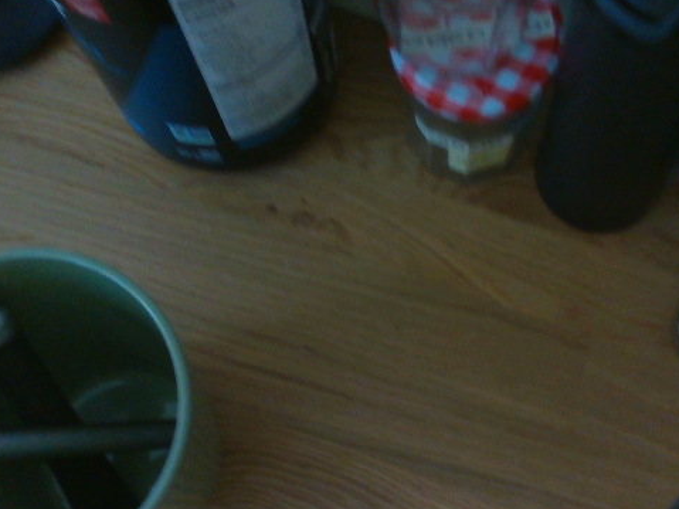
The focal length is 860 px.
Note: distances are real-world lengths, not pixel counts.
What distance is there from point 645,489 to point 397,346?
142 millimetres

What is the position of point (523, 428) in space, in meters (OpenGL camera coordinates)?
(0.094, -0.089, -0.432)

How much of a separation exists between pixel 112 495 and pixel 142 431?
0.054 m

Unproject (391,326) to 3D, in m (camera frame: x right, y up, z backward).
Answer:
(0.028, -0.038, -0.453)

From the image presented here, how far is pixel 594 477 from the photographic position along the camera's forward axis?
42.3 cm

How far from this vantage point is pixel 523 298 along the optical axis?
1.487ft

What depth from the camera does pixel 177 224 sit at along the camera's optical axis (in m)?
0.479

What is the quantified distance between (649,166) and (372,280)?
0.500 ft

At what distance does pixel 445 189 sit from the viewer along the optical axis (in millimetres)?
477

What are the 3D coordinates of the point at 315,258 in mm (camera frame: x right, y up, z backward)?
(-13, -2, -467)

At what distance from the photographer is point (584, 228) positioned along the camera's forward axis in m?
0.464

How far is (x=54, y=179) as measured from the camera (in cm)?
49.4

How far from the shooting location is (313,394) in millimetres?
445

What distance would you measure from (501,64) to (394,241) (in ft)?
0.370

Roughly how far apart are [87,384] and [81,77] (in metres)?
0.187

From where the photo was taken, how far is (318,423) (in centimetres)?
44.0

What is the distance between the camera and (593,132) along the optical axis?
1.272 ft

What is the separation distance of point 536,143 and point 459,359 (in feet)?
0.436
